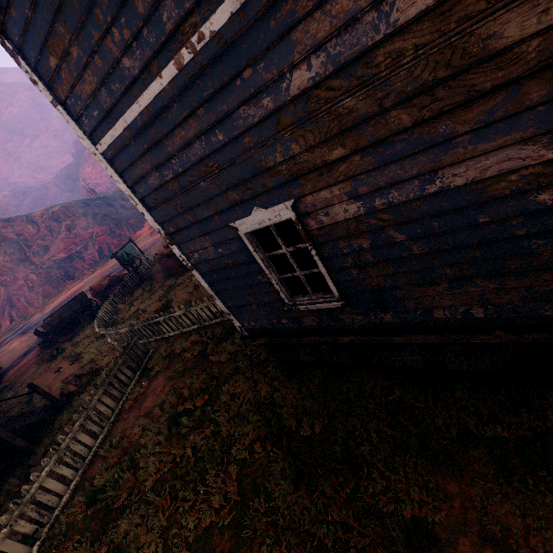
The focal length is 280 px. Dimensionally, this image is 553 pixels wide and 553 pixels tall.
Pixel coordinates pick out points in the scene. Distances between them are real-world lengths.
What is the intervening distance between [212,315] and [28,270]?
45.2m

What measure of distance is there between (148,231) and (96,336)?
27.8 meters

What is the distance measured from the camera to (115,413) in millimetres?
7711

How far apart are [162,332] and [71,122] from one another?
7.66 m

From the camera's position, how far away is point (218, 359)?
7441 mm

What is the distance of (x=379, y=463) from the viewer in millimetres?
3867

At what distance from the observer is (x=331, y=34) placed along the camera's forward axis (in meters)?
2.11

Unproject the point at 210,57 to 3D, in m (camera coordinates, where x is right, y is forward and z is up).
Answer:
(-0.61, 2.54, 2.01)

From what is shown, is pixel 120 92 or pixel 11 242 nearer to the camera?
pixel 120 92

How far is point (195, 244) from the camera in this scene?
4.45 meters

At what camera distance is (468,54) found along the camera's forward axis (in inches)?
74.5

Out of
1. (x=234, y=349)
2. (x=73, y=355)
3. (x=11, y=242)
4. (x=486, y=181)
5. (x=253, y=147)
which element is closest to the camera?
(x=486, y=181)

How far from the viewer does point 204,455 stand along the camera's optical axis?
16.9 ft

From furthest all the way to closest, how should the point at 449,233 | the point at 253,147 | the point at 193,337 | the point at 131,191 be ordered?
1. the point at 193,337
2. the point at 131,191
3. the point at 253,147
4. the point at 449,233

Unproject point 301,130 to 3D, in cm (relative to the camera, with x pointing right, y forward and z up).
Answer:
(24, 265, 140)

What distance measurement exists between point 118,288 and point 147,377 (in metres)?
9.96

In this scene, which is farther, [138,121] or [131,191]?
[131,191]

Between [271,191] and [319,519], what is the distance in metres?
4.38

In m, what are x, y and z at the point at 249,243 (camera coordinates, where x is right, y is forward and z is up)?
(-0.38, 3.88, 0.47)

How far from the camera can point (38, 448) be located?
8484mm

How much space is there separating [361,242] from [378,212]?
0.43 metres

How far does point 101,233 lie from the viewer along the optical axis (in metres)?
42.6

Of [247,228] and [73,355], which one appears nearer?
[247,228]
